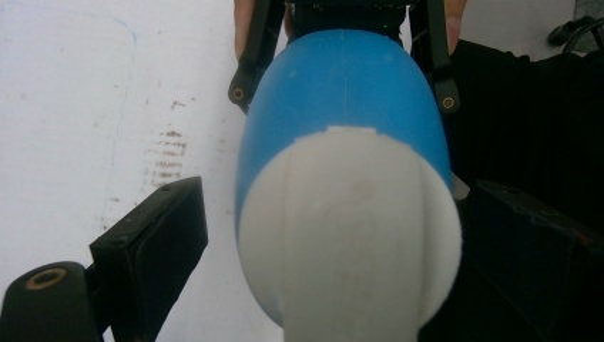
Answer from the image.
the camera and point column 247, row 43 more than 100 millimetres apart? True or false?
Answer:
True
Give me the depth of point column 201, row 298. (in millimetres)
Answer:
329
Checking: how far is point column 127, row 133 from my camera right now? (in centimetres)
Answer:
33.8
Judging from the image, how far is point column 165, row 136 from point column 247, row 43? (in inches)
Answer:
9.7
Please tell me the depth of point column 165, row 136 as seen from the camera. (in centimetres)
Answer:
33.7
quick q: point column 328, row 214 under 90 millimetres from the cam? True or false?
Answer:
True
